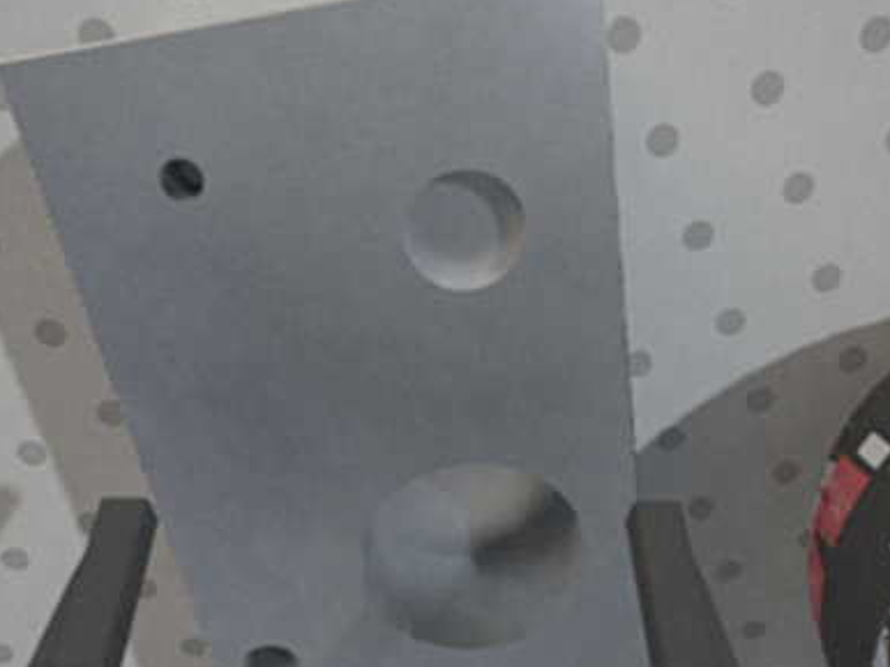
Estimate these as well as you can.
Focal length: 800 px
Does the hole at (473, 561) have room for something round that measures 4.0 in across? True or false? false
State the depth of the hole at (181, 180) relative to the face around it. 0.6 in
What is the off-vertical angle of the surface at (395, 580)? 0 deg
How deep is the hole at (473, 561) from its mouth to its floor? 1.3 in
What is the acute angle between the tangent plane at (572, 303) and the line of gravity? 90 deg
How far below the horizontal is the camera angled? 67 deg
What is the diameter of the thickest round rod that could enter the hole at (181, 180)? 0.3 in
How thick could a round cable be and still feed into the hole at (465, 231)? 0.9 in
